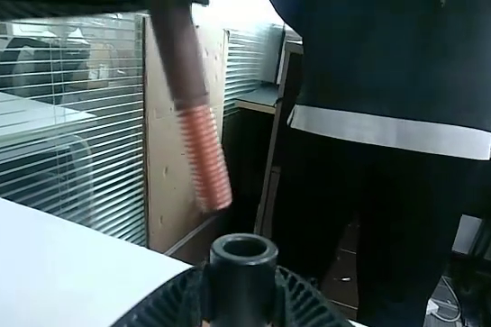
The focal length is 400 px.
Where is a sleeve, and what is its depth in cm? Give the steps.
Location: (243, 270)
Endpoints: (210, 300), (275, 300)
Apparent span = 275 - 210 = 65 px
Real span: about 2.2 cm
Depth = focal length * real span / apparent span = 400 * 2.2 / 65 = 13.5 cm
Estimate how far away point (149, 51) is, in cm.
102.4
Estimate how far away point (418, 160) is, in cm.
70.8
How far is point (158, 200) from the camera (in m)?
1.259
